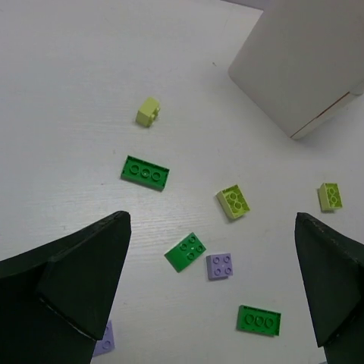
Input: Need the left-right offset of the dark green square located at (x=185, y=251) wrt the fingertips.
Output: 4.4 cm left
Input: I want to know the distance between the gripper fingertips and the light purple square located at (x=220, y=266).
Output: 28.7 cm
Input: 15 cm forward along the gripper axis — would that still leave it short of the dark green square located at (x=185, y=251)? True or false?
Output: false
